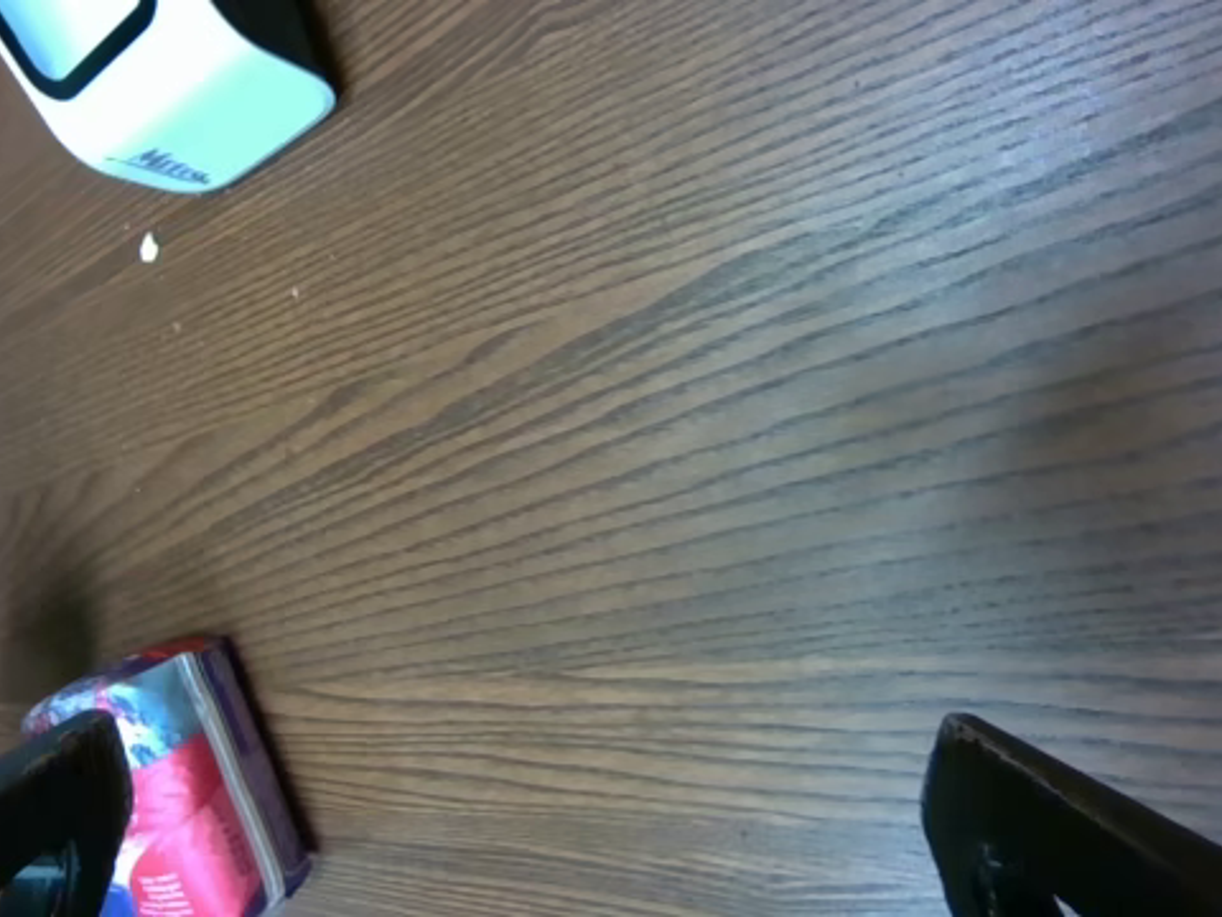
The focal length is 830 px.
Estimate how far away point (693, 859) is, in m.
0.279
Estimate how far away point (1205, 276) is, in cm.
18.3
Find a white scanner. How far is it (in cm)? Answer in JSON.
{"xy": [176, 87], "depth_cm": 26.0}
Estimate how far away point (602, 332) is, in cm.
26.1
